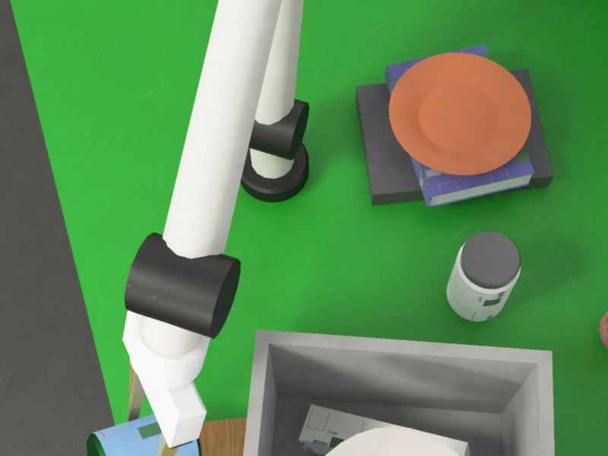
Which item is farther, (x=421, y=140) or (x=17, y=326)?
(x=17, y=326)

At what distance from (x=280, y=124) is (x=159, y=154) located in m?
0.242

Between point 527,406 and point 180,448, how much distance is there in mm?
376

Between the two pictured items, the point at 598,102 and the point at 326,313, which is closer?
the point at 326,313

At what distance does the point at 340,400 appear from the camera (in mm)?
1177

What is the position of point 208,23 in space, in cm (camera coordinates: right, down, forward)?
(-13.9, -29.9, 141.5)

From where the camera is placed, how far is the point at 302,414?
1174 millimetres

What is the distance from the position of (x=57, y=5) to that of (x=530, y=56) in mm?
695

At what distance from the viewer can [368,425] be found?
1.109 meters

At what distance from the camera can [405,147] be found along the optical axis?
4.036 feet

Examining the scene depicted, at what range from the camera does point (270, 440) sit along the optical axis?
111.4 centimetres

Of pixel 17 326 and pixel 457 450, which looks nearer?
pixel 457 450

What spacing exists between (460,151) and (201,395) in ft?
1.469

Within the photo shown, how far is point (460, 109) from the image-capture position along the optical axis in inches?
49.84

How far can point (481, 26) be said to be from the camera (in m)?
1.406

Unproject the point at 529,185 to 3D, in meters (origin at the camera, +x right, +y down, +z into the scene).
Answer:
(0.299, -0.057, 1.284)

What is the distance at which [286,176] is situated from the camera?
1271mm

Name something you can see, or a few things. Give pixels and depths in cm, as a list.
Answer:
- plate (460, 113): 126.4 cm
